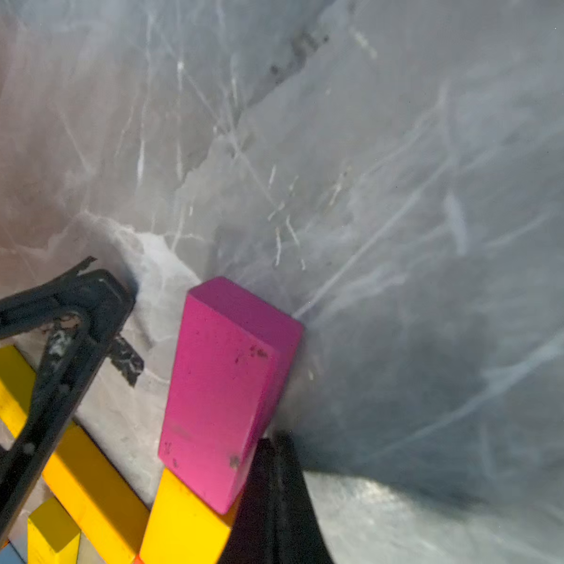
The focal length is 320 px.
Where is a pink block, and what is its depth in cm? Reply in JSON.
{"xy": [237, 345], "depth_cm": 7.9}
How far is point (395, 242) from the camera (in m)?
0.067
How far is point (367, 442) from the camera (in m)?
0.082
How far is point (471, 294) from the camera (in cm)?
6.3
